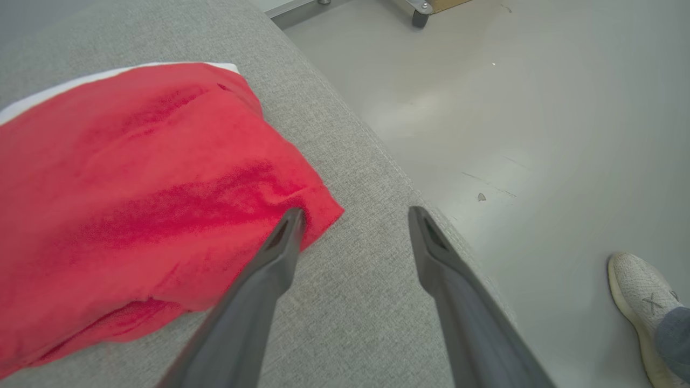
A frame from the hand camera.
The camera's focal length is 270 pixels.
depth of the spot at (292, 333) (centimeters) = 13.9
